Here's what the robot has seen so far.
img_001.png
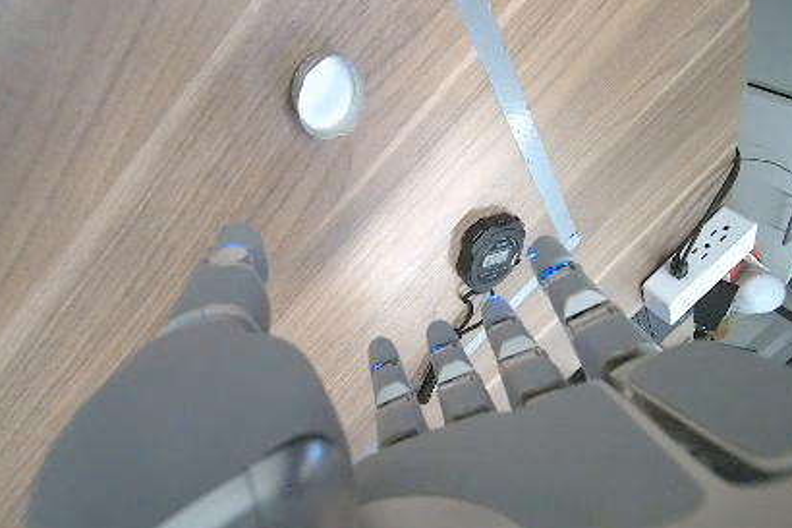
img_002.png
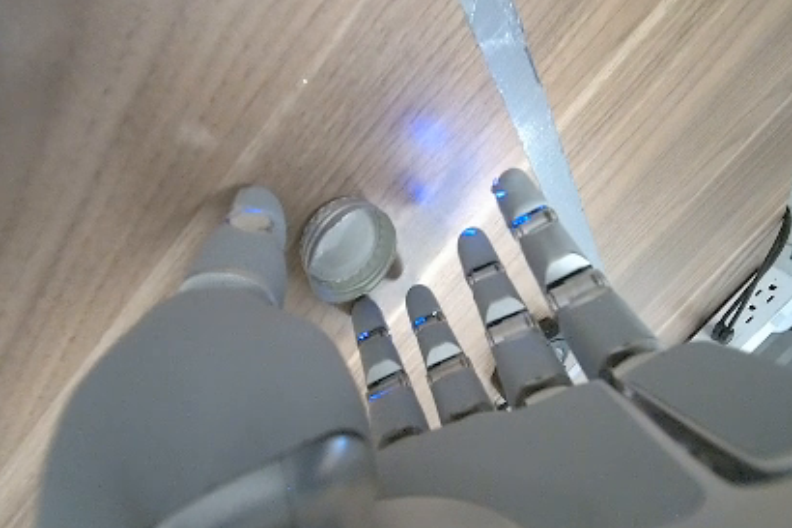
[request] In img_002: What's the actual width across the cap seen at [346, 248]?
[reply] My estimate is 4.2 cm.
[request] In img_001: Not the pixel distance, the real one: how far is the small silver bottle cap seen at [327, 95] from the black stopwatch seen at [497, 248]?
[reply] 18.9 cm
